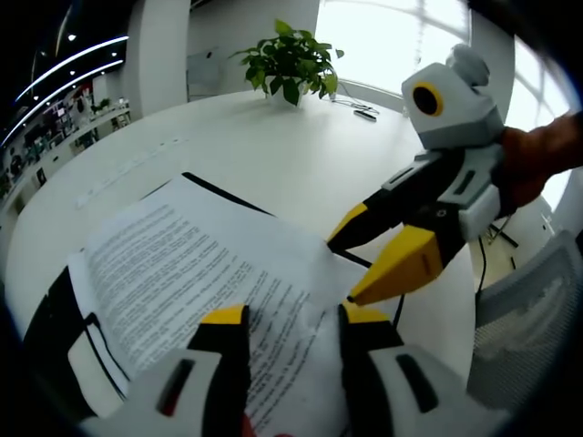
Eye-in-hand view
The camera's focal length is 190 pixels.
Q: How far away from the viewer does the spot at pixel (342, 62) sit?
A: Around 1.606 m.
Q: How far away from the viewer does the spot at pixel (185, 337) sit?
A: Around 0.097 m.
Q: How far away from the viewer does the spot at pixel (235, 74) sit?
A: Around 2.053 m.
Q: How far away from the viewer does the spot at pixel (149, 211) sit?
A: Around 0.179 m.
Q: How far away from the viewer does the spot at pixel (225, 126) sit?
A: Around 0.432 m.
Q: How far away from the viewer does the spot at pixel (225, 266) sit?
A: Around 0.144 m.
